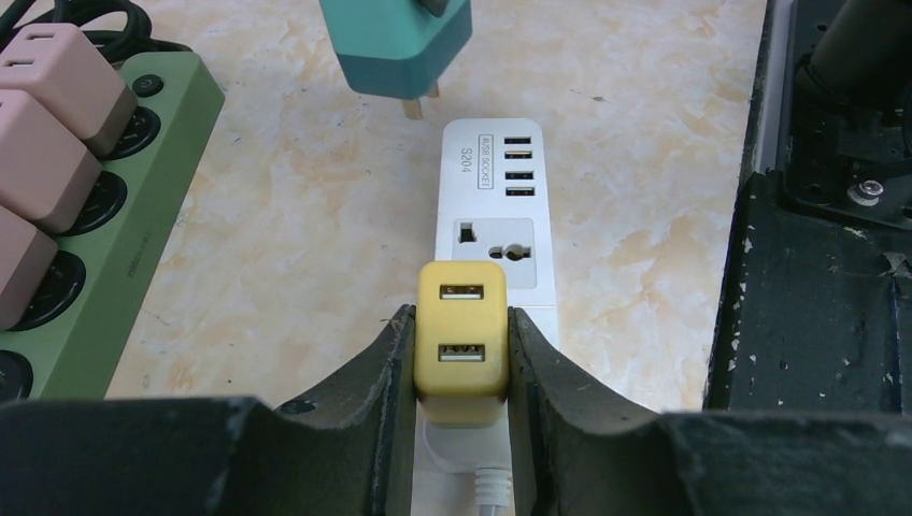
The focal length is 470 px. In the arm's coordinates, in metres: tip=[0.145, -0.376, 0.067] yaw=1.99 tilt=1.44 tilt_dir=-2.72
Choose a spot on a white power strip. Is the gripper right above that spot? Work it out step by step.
White power strip: at (492, 201)
Spot straight below the gripper: (463, 318)
Offset right in the image ≈ 0.012 m
Offset up in the image ≈ 0.066 m
Image right, in the arm's axes = (cos(yaw), sin(yaw)) = (cos(1.99), sin(1.99)) = (-0.407, 0.913)
Image up, in the arm's axes = (-sin(yaw), cos(yaw)) = (-0.913, -0.407)
Move = offset right × image right + offset up × image up = 0.012 × (-0.407, 0.913) + 0.066 × (-0.913, -0.407) = (-0.065, -0.016) m
New position = tip + move = (0.145, -0.376) + (-0.065, -0.016) = (0.080, -0.392) m
Length of the move = √((-0.065)² + (-0.016)²) = 0.067 m
Lined up (within 0.02 m)? 0.067 ≥ 0.02, so no
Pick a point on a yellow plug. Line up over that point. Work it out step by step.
Yellow plug: at (460, 317)
Spot straight below the gripper: (463, 318)
Offset right in the image ≈ 0.001 m
Offset up in the image ≈ -0.010 m
Image right, in the arm's axes = (cos(yaw), sin(yaw)) = (cos(1.99), sin(1.99)) = (-0.407, 0.913)
Image up, in the arm's axes = (-sin(yaw), cos(yaw)) = (-0.913, -0.407)
Move = offset right × image right + offset up × image up = 0.001 × (-0.407, 0.913) + (-0.010) × (-0.913, -0.407) = (0.009, 0.005) m
New position = tip + move = (0.145, -0.376) + (0.009, 0.005) = (0.154, -0.371) m
Length of the move = √(0.009² + 0.005²) = 0.010 m
Lined up before moving (within 0.02 m)? 0.010 < 0.02, so yes
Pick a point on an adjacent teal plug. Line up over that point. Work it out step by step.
Adjacent teal plug: at (400, 38)
Spot straight below the gripper: (463, 318)
Offset right in the image ≈ -0.012 m
Offset up in the image ≈ 0.042 m
Image right, in the arm's axes = (cos(yaw), sin(yaw)) = (cos(1.99), sin(1.99)) = (-0.407, 0.913)
Image up, in the arm's axes = (-sin(yaw), cos(yaw)) = (-0.913, -0.407)
Move = offset right × image right + offset up × image up = -0.012 × (-0.407, 0.913) + 0.042 × (-0.913, -0.407) = (-0.033, -0.028) m
New position = tip + move = (0.145, -0.376) + (-0.033, -0.028) = (0.112, -0.404) m
Length of the move = √((-0.033)² + (-0.028)²) = 0.043 m
Lined up before moving (within 0.02 m)? 0.043 ≥ 0.02, so no
